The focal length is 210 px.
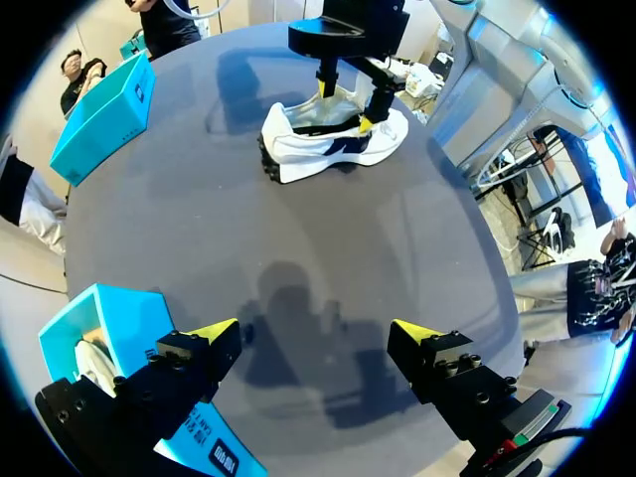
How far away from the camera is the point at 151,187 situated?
298 mm

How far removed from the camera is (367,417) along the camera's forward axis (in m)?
0.242

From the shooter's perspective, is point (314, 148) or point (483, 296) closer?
point (314, 148)

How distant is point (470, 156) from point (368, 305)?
755mm

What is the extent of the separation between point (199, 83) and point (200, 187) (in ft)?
1.241

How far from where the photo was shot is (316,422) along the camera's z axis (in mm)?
233

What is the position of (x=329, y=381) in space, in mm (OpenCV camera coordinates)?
(19, 199, 256)

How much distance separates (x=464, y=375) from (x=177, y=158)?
471mm

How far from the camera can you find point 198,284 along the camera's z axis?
270mm

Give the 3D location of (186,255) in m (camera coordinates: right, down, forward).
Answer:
(-0.199, 0.019, 0.278)

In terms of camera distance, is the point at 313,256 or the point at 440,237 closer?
the point at 313,256

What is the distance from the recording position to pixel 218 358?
77 mm

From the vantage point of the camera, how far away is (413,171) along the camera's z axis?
36.9 centimetres

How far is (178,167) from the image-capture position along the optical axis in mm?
315

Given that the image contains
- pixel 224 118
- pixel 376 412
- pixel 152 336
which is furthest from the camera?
pixel 224 118

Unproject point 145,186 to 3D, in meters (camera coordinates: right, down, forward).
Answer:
(-0.332, -0.110, 0.297)

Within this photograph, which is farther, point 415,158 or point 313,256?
point 415,158

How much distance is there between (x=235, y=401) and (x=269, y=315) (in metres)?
0.154

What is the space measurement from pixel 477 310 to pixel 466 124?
2.022ft

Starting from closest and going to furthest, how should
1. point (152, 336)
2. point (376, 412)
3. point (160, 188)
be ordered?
point (152, 336) < point (376, 412) < point (160, 188)

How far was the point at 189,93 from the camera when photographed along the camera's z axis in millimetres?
374

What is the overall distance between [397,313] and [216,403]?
1.037 feet

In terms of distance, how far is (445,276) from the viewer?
319 millimetres
